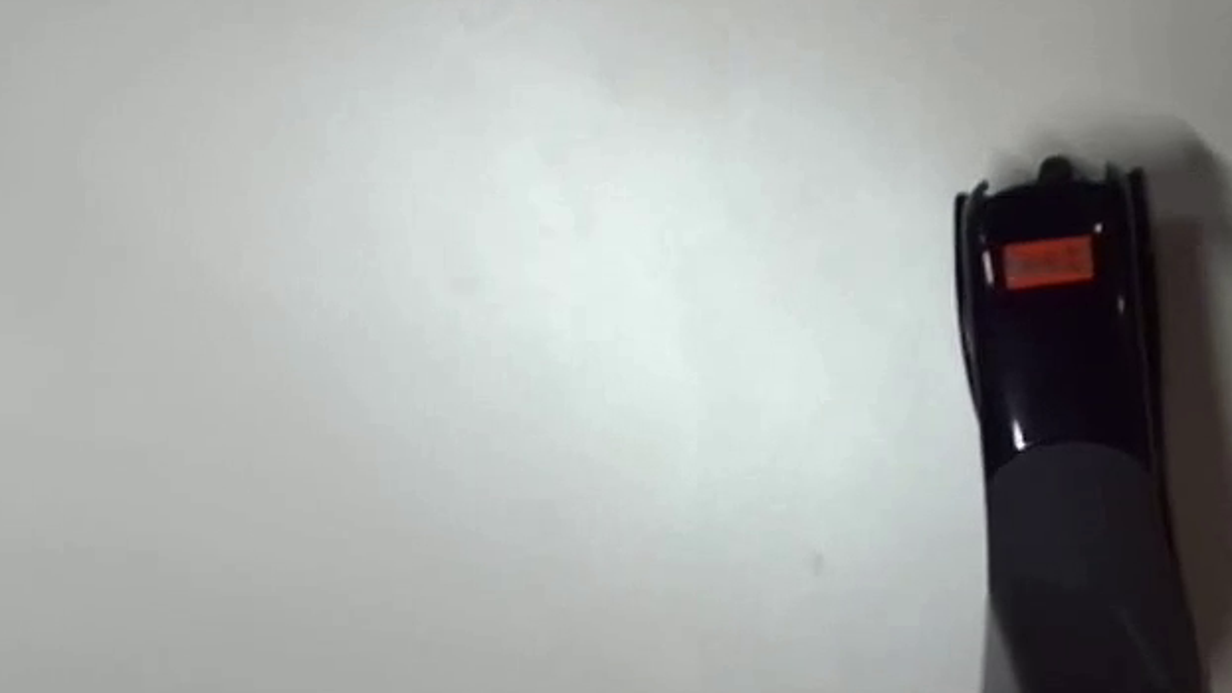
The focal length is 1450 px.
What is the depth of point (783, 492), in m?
0.320
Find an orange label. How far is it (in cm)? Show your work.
Location: (1050, 262)
Endpoints: (998, 268), (1096, 257)
Apparent span = √((1096 − 998)² + (268 − 257)²) = 99 px
True span ≈ 1.7 cm
Distance from the camera = focal length × true span ÷ apparent span = 1450 × 1.7 ÷ 99 = 24.9 cm
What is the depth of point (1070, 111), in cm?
28.3
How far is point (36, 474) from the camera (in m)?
0.366
